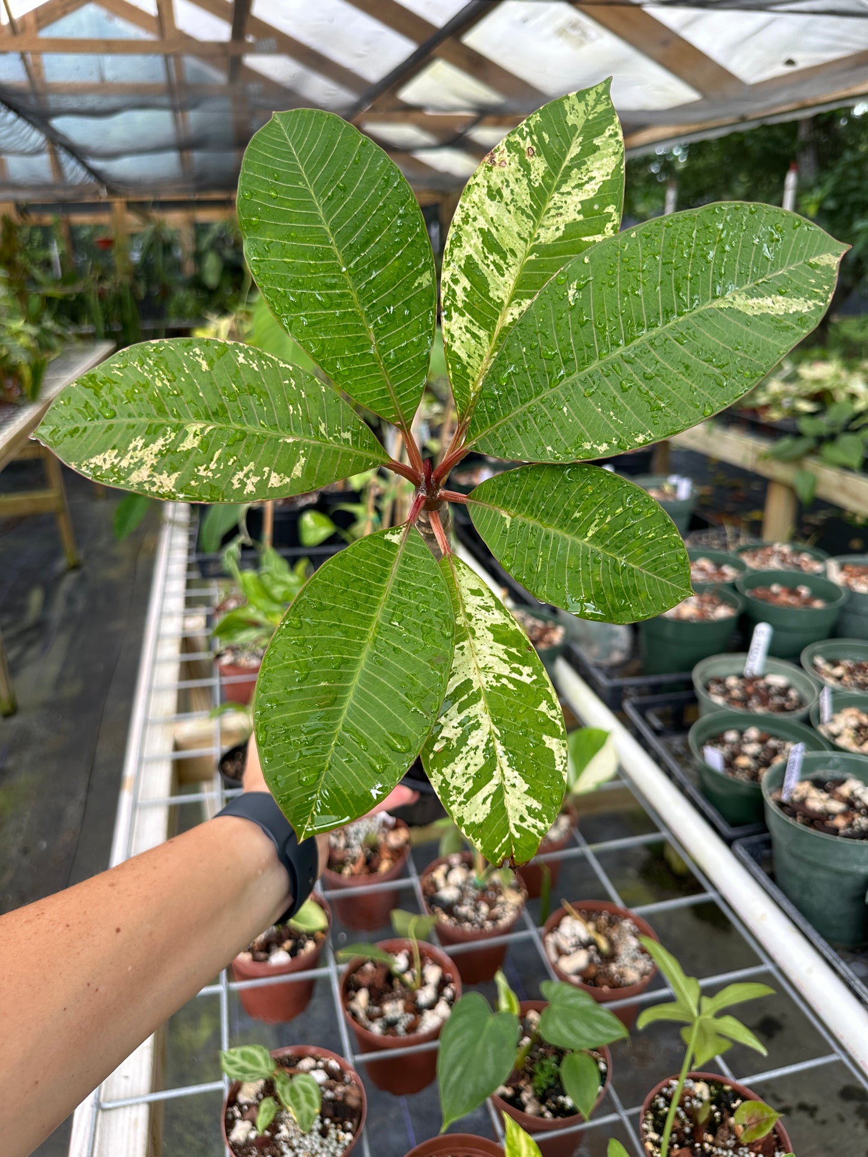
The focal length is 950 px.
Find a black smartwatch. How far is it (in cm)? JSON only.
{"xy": [282, 841], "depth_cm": 42.0}
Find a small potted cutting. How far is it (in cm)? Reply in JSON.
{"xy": [399, 1001], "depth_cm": 57.4}
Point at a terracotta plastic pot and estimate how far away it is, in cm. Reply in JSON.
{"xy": [373, 1043], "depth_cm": 55.0}
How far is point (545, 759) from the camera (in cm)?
32.6
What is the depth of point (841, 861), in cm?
53.2
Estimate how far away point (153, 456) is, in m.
0.295
